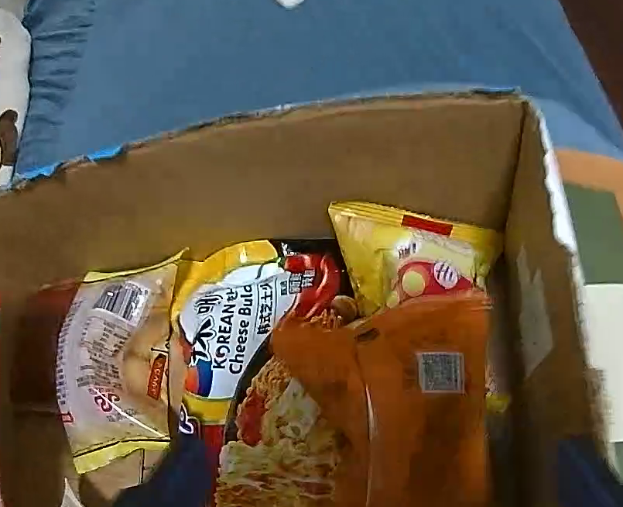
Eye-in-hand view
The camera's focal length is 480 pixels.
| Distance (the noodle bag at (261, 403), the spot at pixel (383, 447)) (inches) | 2.2 |
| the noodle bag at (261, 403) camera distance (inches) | 7.3 |
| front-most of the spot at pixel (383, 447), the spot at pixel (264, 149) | spot at pixel (383, 447) |
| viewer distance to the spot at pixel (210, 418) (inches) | 7.5 |
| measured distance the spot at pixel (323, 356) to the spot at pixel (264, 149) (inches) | 3.2 |
